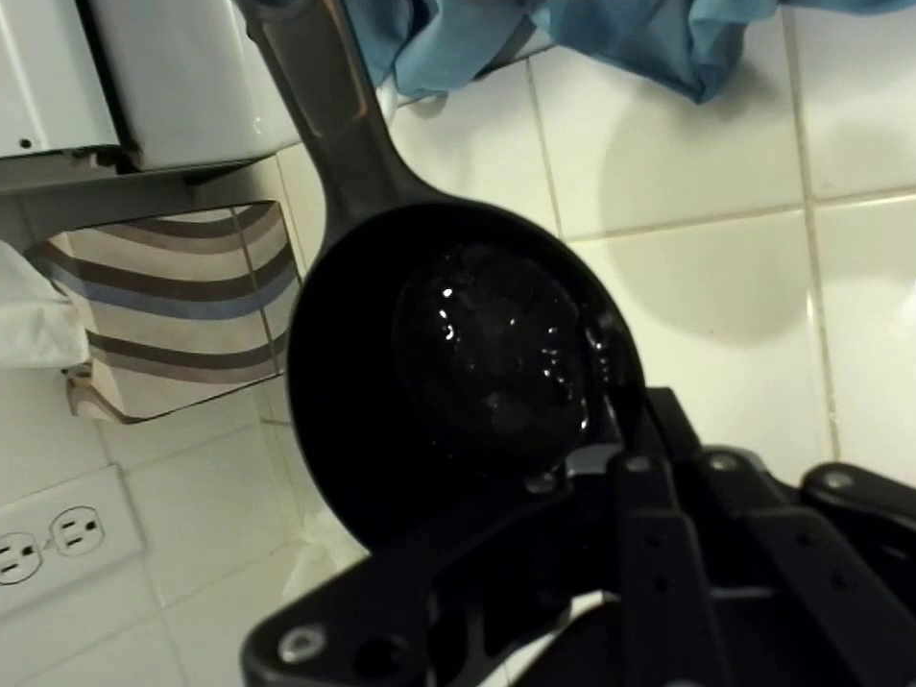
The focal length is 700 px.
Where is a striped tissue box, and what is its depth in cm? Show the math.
Pixel: (179, 282)
Edge pixels: (87, 331), (297, 273)
Apparent size = sqrt((297 - 87)**2 + (331 - 273)**2) = 218 px
Real size ~ 12.8 cm
Distance from the camera = focal length * real size / apparent size = 700 * 12.8 / 218 = 41.1 cm
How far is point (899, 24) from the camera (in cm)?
21.0
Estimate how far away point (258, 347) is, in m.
0.452
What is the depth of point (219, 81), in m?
0.446
